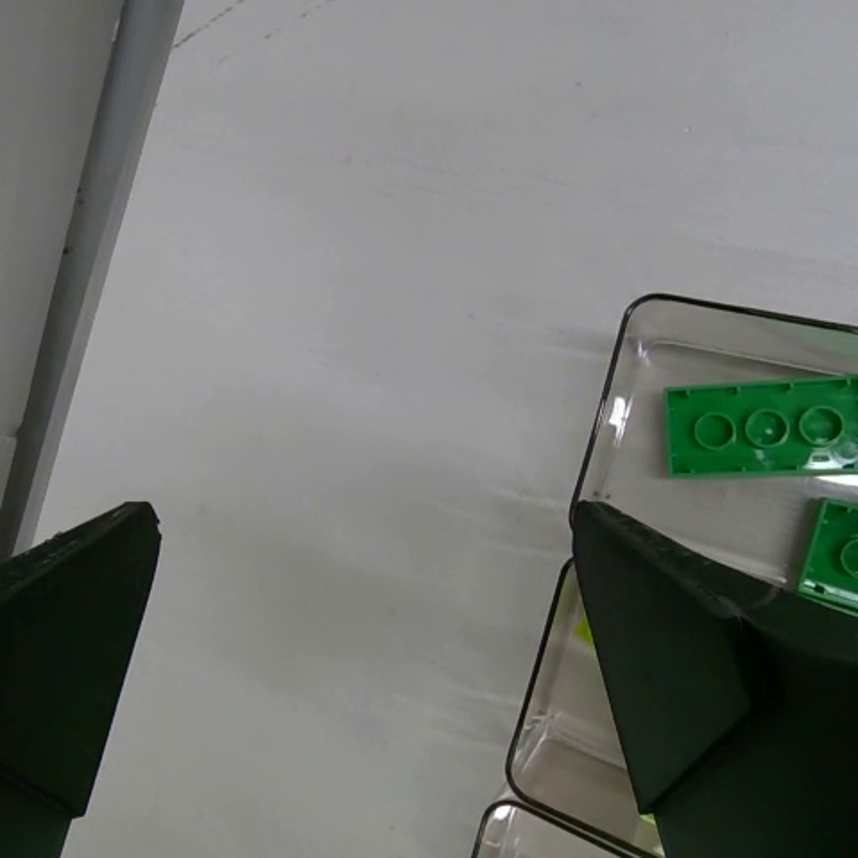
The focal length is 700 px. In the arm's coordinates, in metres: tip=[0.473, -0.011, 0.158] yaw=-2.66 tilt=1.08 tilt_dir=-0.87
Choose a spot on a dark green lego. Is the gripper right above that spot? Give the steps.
Dark green lego: at (785, 425)
Where the gripper would land: (503, 529)
Error right in the image ≈ 0.099 m
Error up in the image ≈ 0.032 m
Image right, in the arm's axes = (cos(yaw), sin(yaw)) = (cos(-2.66), sin(-2.66)) = (-0.886, -0.463)
Image up, in the arm's axes = (-sin(yaw), cos(yaw)) = (0.463, -0.886)
Move = error right × image right + error up × image up = 0.099 × (-0.886, -0.463) + 0.032 × (0.463, -0.886) = (-0.073, -0.074) m
Goal = tip + move = (0.473, -0.011) + (-0.073, -0.074) = (0.400, -0.085) m
Length of the move = √((-0.073)² + (-0.074)²) = 0.104 m
Lined up (within 0.02 m)? 0.104 ≥ 0.02, so no
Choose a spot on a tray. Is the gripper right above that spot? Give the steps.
Tray: at (749, 523)
Where the gripper would land: (503, 529)
Error right in the image ≈ 0.087 m
Error up in the image ≈ 0.001 m
Image right, in the arm's axes = (cos(yaw), sin(yaw)) = (cos(-2.66), sin(-2.66)) = (-0.886, -0.463)
Image up, in the arm's axes = (-sin(yaw), cos(yaw)) = (0.463, -0.886)
Move = error right × image right + error up × image up = 0.087 × (-0.886, -0.463) + 0.001 × (0.463, -0.886) = (-0.077, -0.041) m
Goal = tip + move = (0.473, -0.011) + (-0.077, -0.041) = (0.396, -0.052) m
Length of the move = √((-0.077)² + (-0.041)²) = 0.087 m
Lined up (within 0.02 m)? 0.087 ≥ 0.02, so no
